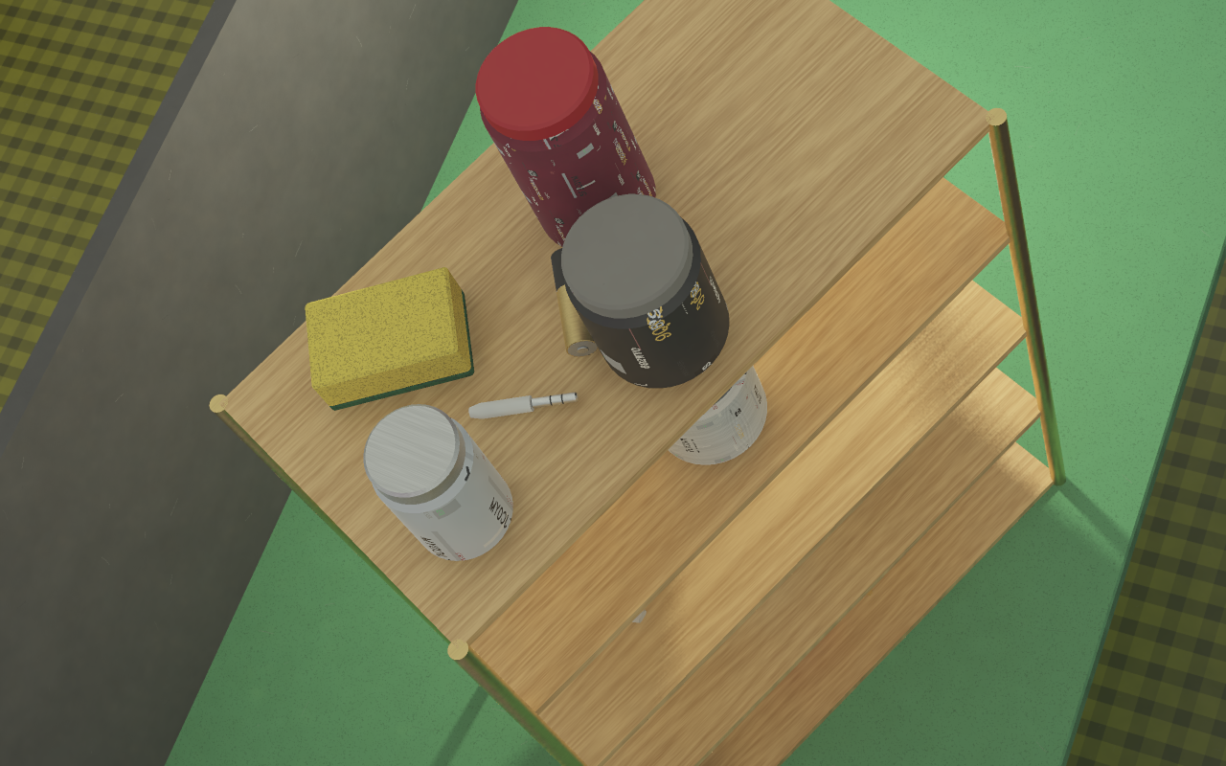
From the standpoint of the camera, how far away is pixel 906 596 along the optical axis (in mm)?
1827

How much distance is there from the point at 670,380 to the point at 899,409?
344 mm

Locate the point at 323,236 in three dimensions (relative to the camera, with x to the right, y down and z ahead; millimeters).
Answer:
(-274, -139, 1980)

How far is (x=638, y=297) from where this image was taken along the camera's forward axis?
120.9 cm

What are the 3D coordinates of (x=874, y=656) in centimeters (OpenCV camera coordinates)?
(22.6, 23.6, 181.1)

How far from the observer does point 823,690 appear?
1.809 meters

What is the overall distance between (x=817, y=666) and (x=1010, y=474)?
242 mm

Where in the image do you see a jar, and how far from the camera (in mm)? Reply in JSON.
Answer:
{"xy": [645, 291], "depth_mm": 1210}

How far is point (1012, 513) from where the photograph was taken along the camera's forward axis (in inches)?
72.21

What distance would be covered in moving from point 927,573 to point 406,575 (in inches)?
26.51

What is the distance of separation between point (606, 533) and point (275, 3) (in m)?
0.644

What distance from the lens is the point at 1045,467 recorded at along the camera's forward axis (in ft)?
6.052

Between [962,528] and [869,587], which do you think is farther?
[962,528]

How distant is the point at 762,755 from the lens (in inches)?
70.78

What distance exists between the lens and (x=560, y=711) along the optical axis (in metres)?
1.545

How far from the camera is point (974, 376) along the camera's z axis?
5.171ft

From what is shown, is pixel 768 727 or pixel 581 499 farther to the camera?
pixel 768 727

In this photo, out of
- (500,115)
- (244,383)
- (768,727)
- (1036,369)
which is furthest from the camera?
(768,727)
